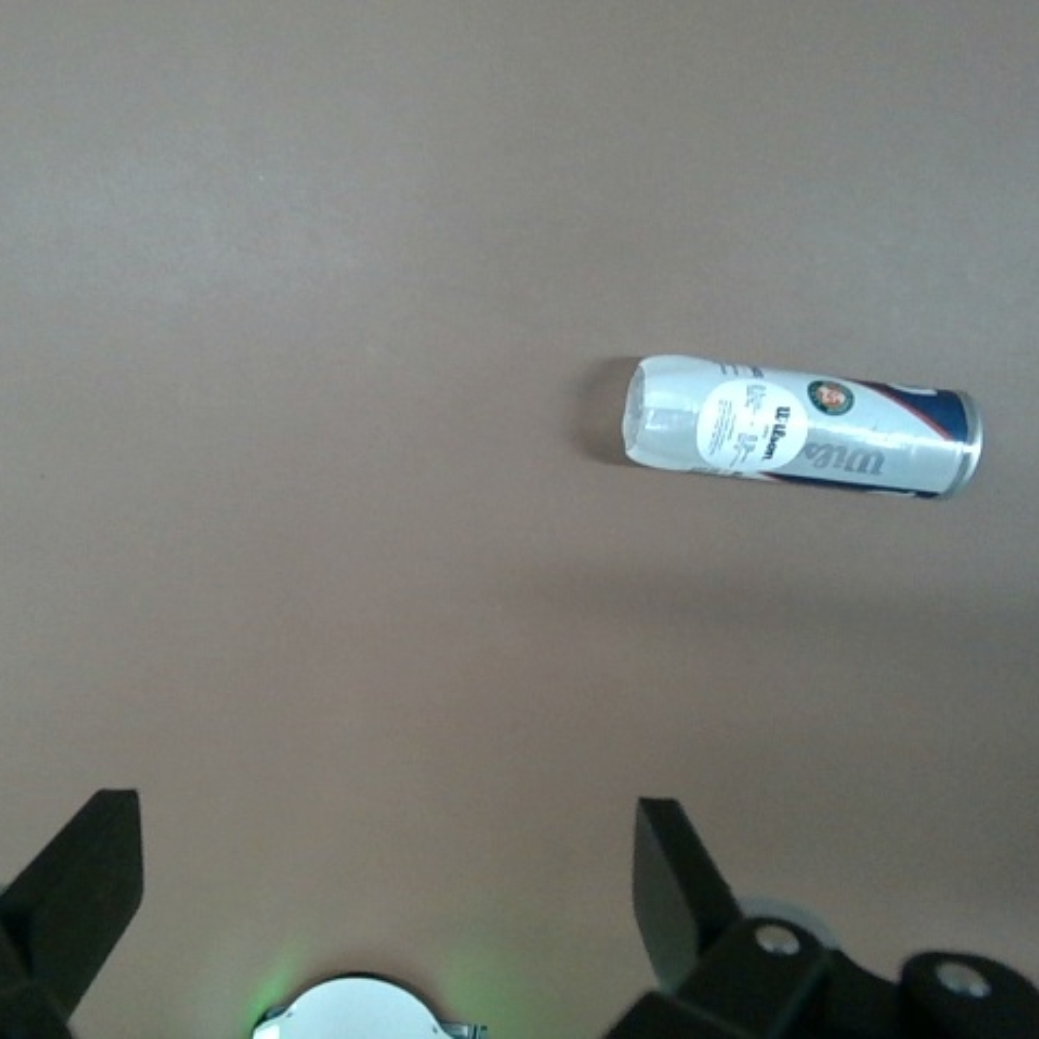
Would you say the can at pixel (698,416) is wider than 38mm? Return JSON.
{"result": true}
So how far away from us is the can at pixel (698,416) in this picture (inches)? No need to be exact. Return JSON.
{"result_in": 21}
